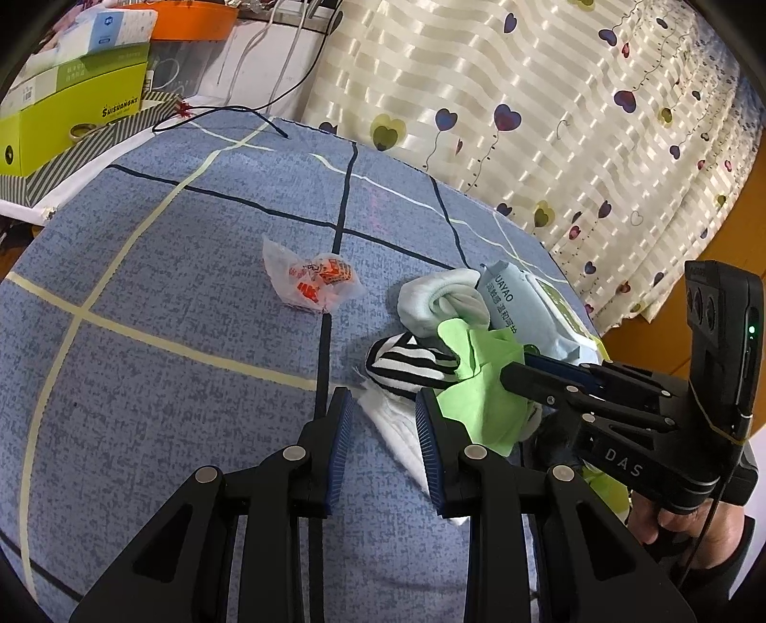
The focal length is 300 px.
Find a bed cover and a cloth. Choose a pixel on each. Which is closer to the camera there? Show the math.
Bed cover: at (152, 353), depth ≈ 12.6 cm
Cloth: at (432, 299), depth ≈ 21.0 cm
Depths: 12.6 < 21.0
Answer: bed cover
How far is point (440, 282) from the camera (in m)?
0.211
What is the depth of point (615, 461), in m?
0.080
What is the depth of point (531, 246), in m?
0.574
